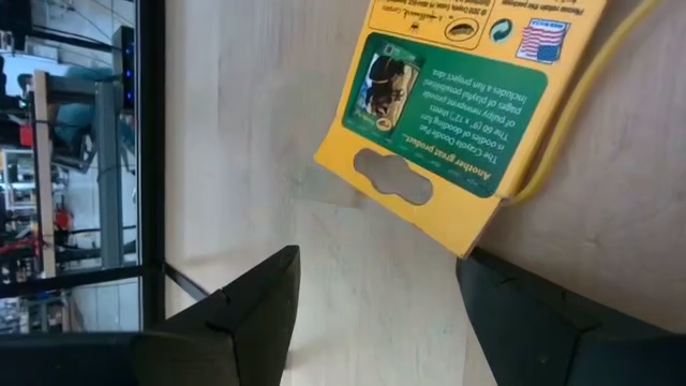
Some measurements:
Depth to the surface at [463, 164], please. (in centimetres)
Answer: Its depth is about 9.2 centimetres.
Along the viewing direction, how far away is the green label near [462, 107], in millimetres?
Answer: 92 millimetres.
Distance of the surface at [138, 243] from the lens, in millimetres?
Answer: Maybe 324 millimetres.
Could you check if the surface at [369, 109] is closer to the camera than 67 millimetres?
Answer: no
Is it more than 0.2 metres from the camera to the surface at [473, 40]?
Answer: no
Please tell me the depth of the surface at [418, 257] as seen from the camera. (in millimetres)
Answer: Somewhere near 122 millimetres.
